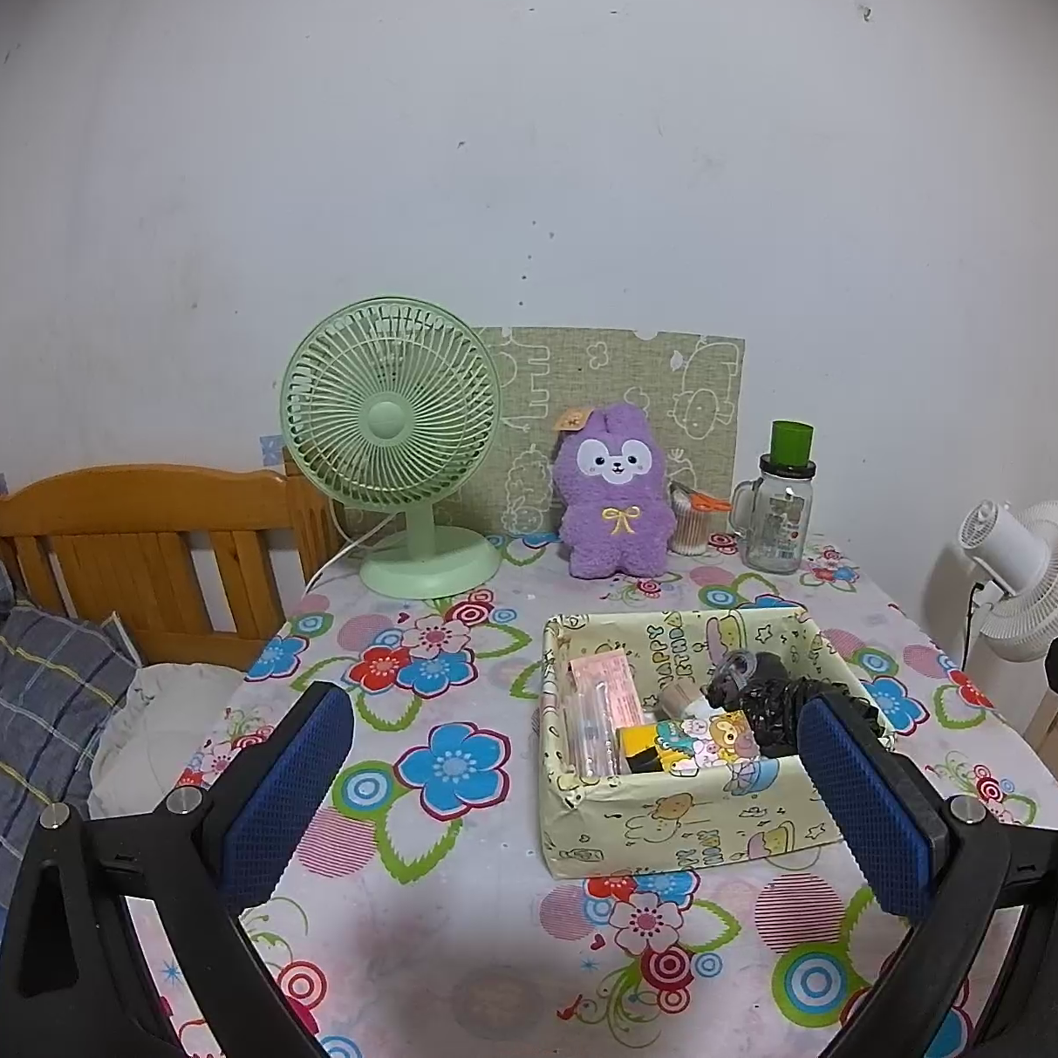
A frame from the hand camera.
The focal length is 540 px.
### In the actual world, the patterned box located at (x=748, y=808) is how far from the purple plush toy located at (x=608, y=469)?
Approximately 45.2cm

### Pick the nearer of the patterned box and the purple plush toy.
The patterned box

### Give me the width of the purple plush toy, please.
Approximately 12.4cm

